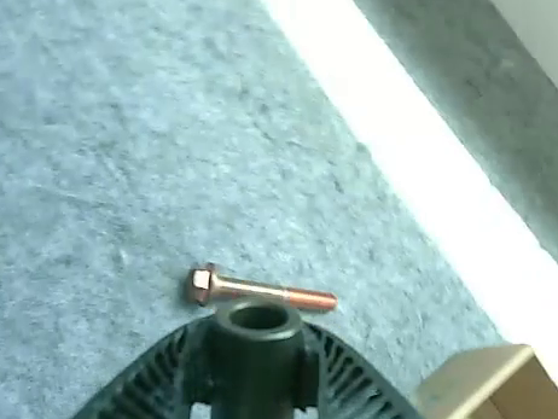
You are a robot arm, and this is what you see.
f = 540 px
Input: Taking 700 mm as the threshold, is the spot at (261,191) beyond it from the camera? Write 1 for yes and 0 for no.
Output: 0
Input: From the camera's point of view, which is nearer: the spot at (213,280) or the spot at (352,106)?
Output: spot at (213,280)
Input: Where along the depth axis is the spot at (70,323), counting from the camera? [mm]
Output: 232
Input: Of the spot at (445,132) and the spot at (218,168), which has the smaller depth?
Output: spot at (218,168)
Input: does the spot at (373,184) sit further than 200 mm away from the lens
Write 1 for yes and 0 for no.
Output: 1
